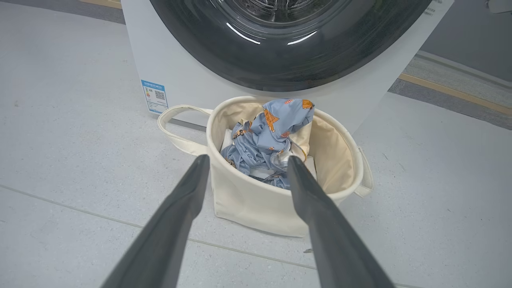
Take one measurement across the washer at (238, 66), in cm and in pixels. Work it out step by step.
Physical size ≈ 62.6 cm
Endpoints: (136, 66), (405, 66)
Size in pixels = 405 - 136 = 269 px
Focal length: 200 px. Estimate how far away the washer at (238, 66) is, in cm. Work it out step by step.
Depth = focal length × physical size / size in pixels = 200 × 62.6 / 269 = 46.5 cm
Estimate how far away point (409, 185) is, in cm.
67.0
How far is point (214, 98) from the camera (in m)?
0.543
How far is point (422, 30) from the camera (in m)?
0.336
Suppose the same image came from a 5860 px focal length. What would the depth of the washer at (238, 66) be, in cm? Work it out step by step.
Depth = focal length × physical size / size in pixels = 5860 × 62.6 / 269 = 1363.7 cm
